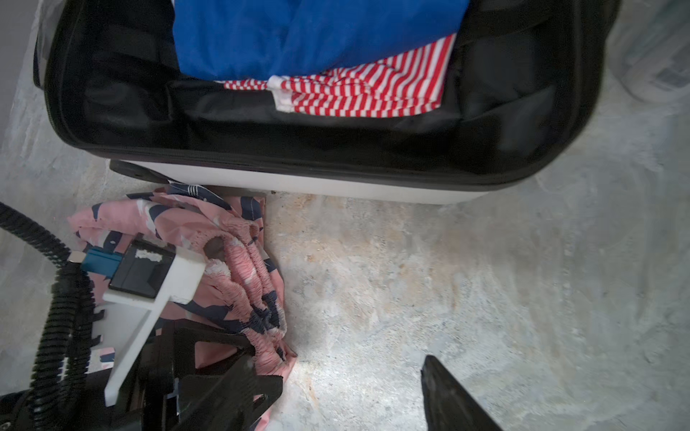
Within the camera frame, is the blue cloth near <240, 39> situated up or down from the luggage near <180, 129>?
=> up
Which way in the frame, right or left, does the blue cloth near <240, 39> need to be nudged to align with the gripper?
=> right
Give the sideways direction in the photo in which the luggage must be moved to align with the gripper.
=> right
